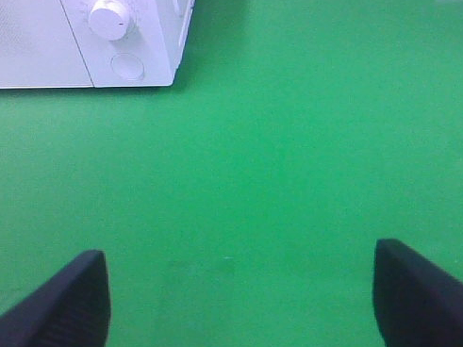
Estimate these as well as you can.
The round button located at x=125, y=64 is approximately 3 cm in width.
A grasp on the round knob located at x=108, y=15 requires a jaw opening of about 4 cm.
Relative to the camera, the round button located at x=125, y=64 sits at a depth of 51 cm.
